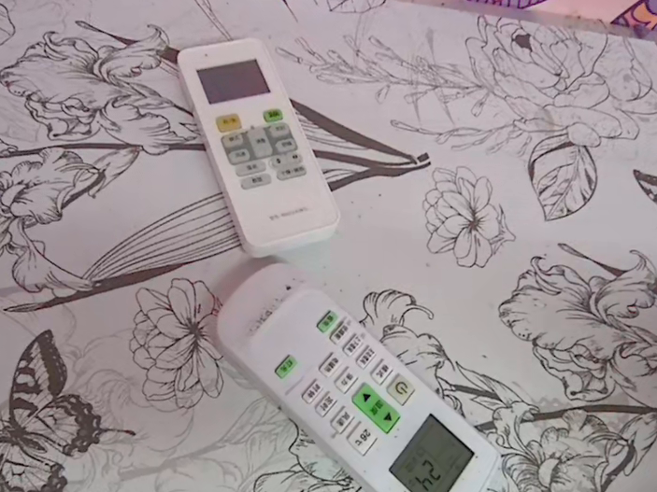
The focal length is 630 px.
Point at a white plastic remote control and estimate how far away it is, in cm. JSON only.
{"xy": [280, 198], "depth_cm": 33.7}
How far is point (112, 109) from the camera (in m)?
0.363
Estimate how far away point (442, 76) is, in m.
0.418
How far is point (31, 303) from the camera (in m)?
0.307
